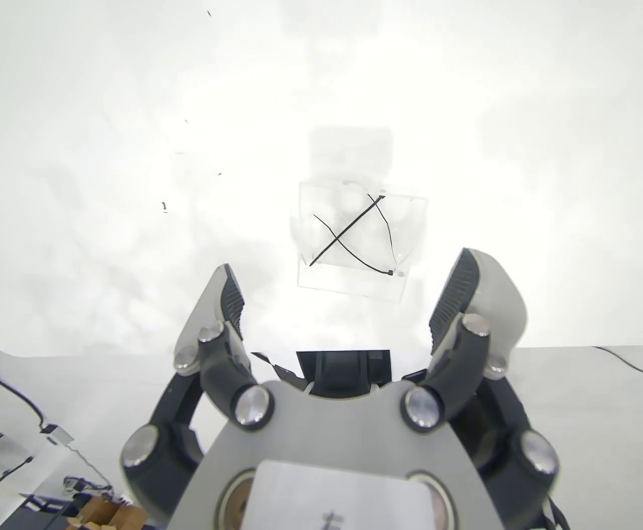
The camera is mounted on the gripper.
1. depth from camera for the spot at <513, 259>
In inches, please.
about 8.3 inches
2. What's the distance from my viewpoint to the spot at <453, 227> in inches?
about 8.1 inches
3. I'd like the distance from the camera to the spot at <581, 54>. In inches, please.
about 5.7 inches
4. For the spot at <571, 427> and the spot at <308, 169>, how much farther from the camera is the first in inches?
about 41.3 inches
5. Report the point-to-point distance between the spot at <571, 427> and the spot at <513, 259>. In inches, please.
about 72.0 inches
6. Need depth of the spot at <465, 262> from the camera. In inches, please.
about 3.8 inches
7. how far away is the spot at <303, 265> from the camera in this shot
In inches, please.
about 9.6 inches
